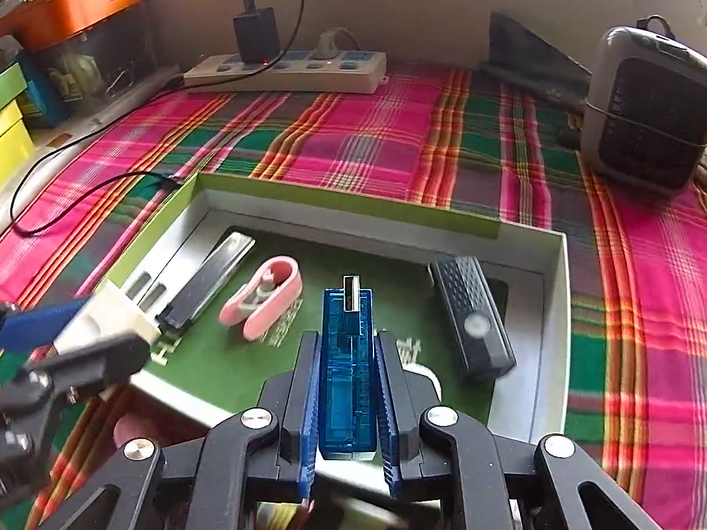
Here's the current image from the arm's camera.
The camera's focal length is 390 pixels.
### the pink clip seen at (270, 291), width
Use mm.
Looks like 25 millimetres.

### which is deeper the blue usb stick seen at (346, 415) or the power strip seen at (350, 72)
Probably the power strip.

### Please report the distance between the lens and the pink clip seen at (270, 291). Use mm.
Maybe 202 millimetres.

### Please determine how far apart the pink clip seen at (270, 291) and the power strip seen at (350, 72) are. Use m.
Roughly 0.277 metres in a straight line.

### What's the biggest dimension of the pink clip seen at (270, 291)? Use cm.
About 4.3 centimetres, I think.

